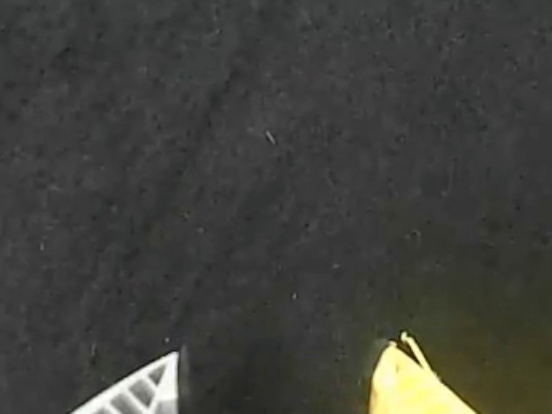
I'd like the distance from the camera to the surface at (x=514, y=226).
0.172 metres.
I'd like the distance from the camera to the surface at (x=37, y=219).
0.150 metres.
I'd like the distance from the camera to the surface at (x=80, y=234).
0.151 metres.
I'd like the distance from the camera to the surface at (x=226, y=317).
0.153 metres.
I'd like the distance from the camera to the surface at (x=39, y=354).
0.143 metres.
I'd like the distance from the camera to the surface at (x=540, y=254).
0.172 metres.
